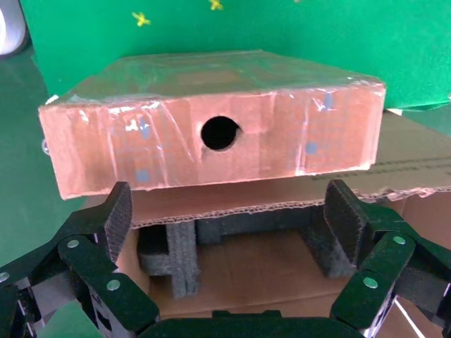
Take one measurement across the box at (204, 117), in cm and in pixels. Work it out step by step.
Real size ~ 18.4 cm
Endpoints: (44, 133), (383, 100)
Size in the image = sqrt((383 - 44)**2 + (133 - 100)**2) = 341 px
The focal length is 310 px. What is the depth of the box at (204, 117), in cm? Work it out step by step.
Depth = focal length * real size / size in the image = 310 * 18.4 / 341 = 16.7 cm
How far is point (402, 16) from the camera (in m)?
0.361
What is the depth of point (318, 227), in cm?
49.6
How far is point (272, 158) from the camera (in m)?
0.185
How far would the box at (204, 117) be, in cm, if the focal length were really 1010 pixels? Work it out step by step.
Depth = focal length * real size / size in the image = 1010 * 18.4 / 341 = 54.5 cm
